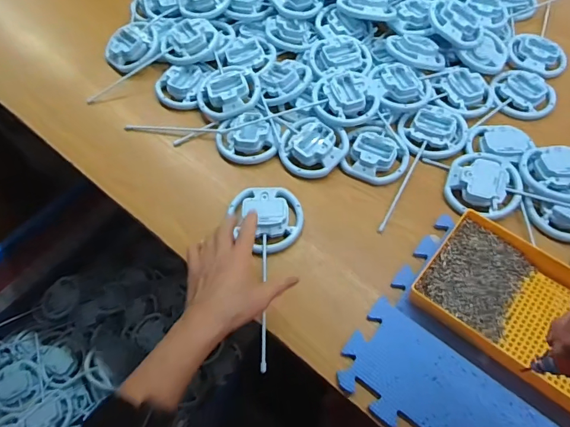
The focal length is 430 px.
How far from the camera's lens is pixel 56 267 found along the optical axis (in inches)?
44.52

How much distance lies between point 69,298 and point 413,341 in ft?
3.075

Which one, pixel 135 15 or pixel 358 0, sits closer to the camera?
pixel 358 0

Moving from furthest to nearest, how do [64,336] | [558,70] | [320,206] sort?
[64,336], [558,70], [320,206]

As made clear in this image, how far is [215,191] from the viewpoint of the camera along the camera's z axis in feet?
2.128

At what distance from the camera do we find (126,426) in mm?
386

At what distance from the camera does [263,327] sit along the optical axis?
531 mm

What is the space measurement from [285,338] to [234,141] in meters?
0.311

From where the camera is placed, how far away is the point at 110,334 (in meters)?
1.004

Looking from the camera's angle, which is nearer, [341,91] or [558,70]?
[341,91]

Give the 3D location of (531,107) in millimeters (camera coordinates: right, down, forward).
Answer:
(409, -176, 716)

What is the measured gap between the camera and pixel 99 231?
117.0 centimetres

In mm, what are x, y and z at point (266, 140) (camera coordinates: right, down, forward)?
(-29, -113, 670)

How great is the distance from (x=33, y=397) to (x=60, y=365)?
8.8 centimetres

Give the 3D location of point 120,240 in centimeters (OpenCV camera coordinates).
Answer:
(-44.7, 7.3, 117.7)

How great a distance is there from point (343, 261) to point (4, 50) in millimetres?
795

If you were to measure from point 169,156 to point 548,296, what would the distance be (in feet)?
1.854

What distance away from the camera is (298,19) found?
0.781 metres

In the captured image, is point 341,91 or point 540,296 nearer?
point 540,296

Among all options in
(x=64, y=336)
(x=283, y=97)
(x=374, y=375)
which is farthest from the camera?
(x=64, y=336)

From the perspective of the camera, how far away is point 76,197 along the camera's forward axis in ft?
3.767

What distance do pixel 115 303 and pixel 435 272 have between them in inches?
31.91

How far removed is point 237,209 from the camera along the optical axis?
1.973ft
